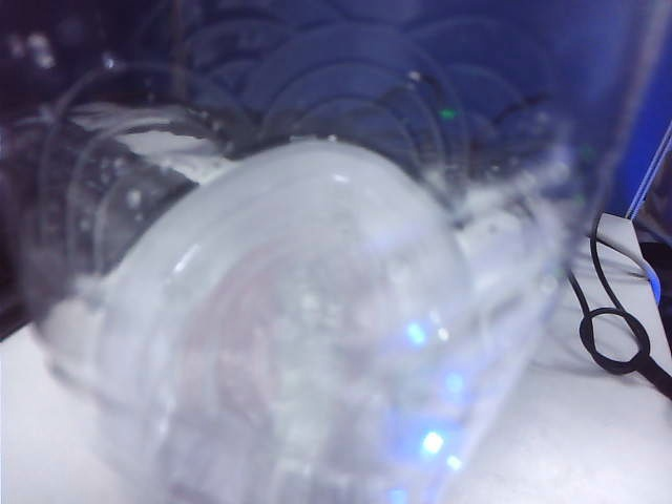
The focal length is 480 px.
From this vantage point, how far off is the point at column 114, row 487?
Approx. 15.1 centimeters.
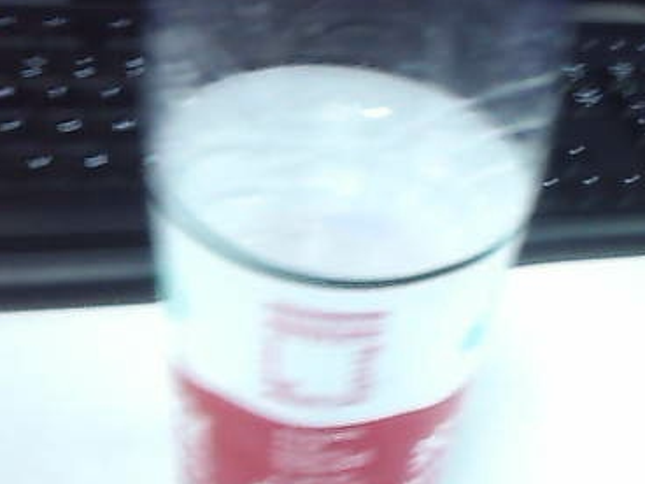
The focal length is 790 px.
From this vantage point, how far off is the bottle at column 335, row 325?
Approx. 12.9 centimeters.
